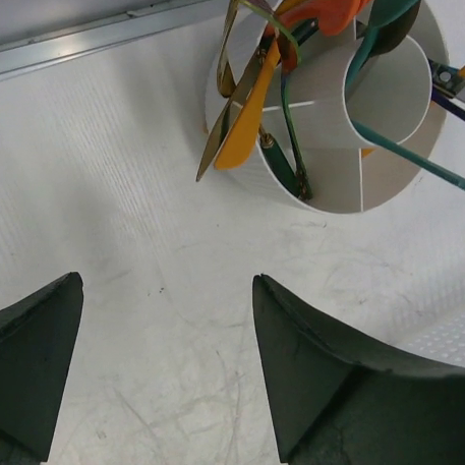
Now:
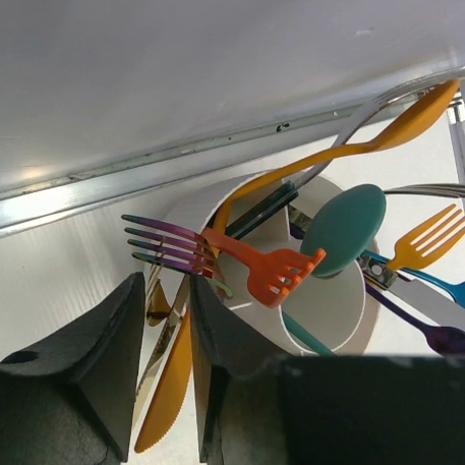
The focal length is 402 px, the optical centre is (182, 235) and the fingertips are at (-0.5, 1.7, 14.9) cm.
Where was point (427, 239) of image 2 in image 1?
out of view
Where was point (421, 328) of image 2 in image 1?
out of view
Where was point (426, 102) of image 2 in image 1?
out of view
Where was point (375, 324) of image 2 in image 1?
[441, 130]
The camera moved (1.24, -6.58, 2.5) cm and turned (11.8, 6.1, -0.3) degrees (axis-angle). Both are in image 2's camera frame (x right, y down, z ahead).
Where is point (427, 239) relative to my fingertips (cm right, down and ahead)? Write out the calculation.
Match in image 1: out of view, so can't triangulate
Depth ≈ 24.6 cm
Right of the camera ≈ 15.2 cm
Down from the camera ≈ 0.3 cm
From the fingertips = (right, down, depth) − fingertips = (15.2, 0.3, 24.6) − (-0.5, 1.7, 14.9) = (15.7, -1.4, 9.7) cm
Between the fingers? no
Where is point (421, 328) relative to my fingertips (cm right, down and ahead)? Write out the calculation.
Match in image 1: out of view, so can't triangulate
Depth ≈ 23.6 cm
Right of the camera ≈ 14.3 cm
Down from the camera ≈ 5.5 cm
From the fingertips = (right, down, depth) − fingertips = (14.3, 5.5, 23.6) − (-0.5, 1.7, 14.9) = (14.8, 3.8, 8.7) cm
Between the fingers? no
